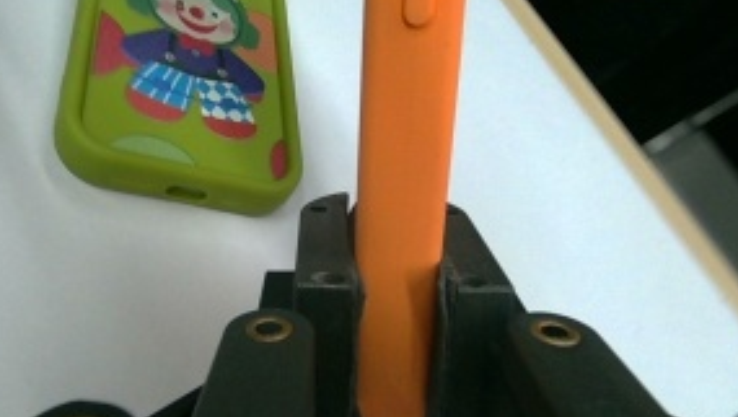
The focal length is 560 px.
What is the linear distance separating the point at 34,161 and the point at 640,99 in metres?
1.687

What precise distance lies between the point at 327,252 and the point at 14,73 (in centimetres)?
12.9

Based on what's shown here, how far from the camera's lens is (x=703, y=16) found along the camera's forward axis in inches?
51.52

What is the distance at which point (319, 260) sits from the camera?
8.2 cm

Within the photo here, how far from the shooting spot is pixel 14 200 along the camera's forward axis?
0.139 metres

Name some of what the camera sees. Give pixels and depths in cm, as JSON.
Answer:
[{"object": "thin orange phone", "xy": [402, 148], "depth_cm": 7.6}]

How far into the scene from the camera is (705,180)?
61.68 inches

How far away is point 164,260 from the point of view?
0.156 meters

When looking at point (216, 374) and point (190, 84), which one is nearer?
point (216, 374)

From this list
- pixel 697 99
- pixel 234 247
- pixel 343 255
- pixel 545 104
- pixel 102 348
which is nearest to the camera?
pixel 343 255

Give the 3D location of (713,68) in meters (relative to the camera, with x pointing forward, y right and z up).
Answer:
(1.456, 0.850, 0.347)

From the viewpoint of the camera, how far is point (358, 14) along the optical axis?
0.277 meters

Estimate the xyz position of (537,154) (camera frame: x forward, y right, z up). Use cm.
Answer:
(30.8, 8.9, 2.9)

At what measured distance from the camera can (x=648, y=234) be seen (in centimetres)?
33.8

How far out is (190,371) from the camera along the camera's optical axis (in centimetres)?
14.5

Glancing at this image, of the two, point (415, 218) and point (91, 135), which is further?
point (91, 135)

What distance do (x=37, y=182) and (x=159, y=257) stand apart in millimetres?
38

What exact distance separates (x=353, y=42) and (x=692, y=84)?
1.504 meters
